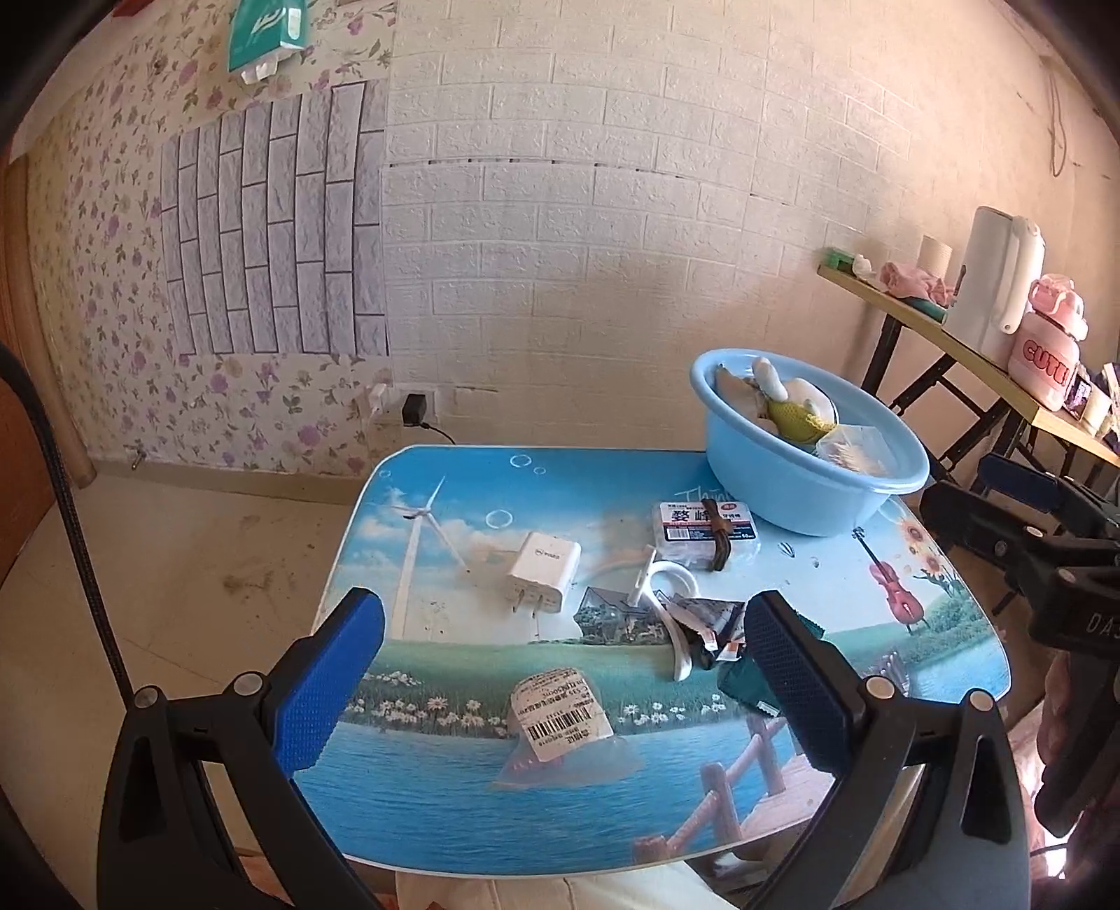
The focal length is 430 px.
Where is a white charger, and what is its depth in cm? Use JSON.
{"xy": [546, 563], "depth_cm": 26.9}
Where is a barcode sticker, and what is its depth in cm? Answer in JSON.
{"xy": [558, 709], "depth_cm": 18.0}
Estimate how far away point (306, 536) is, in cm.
97.4
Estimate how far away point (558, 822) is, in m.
0.159
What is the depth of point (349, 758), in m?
0.171
